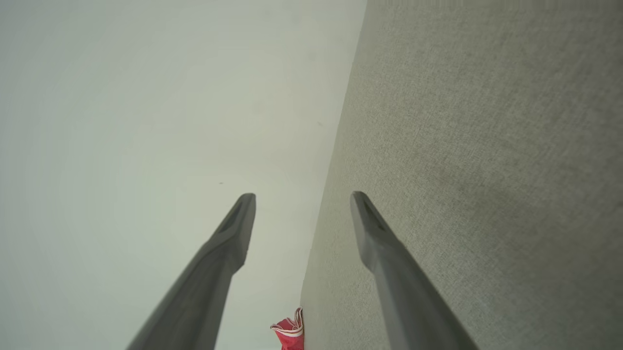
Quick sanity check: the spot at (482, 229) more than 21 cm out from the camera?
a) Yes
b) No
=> b
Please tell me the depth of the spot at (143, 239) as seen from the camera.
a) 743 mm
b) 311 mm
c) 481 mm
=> a
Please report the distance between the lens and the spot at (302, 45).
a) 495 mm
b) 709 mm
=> a
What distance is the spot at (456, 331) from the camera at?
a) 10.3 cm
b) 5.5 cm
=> b
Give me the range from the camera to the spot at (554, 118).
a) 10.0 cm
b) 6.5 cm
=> a
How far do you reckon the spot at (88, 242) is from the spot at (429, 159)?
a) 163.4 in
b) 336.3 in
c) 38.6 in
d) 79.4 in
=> c
